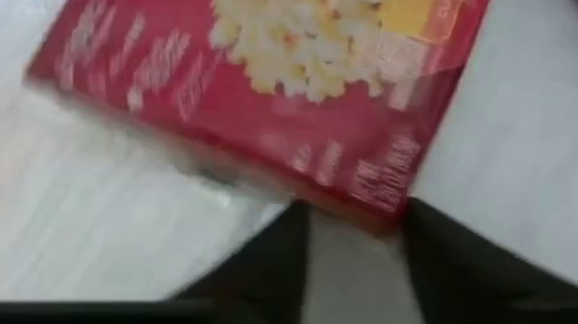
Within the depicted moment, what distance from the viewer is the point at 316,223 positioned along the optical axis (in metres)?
0.100

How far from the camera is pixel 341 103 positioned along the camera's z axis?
3.36 inches

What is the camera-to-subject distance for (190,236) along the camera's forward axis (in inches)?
4.03

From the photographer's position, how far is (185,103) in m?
0.088

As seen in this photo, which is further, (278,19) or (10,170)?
(10,170)

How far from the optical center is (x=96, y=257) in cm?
10.4

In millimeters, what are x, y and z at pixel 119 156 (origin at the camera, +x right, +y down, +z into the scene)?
(-43, -2, 109)

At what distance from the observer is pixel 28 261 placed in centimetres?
10.6

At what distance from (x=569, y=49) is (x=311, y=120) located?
0.073 meters

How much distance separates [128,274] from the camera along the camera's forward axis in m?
0.102

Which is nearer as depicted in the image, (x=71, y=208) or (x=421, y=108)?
(x=421, y=108)

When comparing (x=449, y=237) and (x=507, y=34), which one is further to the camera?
(x=507, y=34)

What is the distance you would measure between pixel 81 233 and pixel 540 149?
0.378 feet

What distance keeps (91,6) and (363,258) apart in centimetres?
8.4

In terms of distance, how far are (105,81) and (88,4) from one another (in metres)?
0.019

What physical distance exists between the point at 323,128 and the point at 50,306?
0.190 feet

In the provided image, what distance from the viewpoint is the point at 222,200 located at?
10.3cm

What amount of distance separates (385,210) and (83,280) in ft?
0.245

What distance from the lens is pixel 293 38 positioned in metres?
0.088

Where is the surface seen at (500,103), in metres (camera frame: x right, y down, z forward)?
(0.053, -0.015, 0.100)

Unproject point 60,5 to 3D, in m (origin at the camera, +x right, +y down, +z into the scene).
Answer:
(-0.065, -0.045, 0.120)
